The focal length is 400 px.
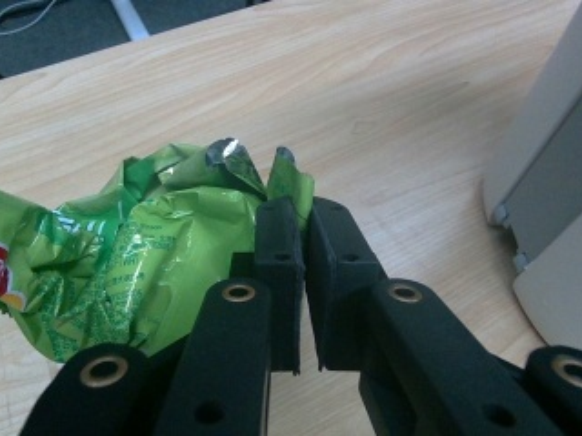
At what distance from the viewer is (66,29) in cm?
137.3

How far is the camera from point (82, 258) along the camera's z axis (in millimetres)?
114

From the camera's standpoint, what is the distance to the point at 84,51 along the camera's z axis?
4.253 ft

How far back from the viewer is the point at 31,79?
1.000 feet

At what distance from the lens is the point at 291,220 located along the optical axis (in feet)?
0.316

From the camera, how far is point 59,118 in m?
0.279

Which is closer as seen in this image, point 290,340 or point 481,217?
point 290,340

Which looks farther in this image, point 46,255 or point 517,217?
point 517,217

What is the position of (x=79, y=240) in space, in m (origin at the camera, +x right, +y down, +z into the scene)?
(-0.064, 0.007, 0.114)

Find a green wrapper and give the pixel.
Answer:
(104, 255)

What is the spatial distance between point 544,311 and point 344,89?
0.650 feet

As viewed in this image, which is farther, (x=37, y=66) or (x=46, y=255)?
(x=37, y=66)

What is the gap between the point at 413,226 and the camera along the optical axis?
0.237 meters

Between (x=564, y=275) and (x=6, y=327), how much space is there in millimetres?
264

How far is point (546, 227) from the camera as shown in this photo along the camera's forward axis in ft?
0.601

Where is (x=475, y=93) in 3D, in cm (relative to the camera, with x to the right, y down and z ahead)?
(13.9, -9.4, 30.8)

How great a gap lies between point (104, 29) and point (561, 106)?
5.151 ft

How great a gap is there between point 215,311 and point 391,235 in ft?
0.589
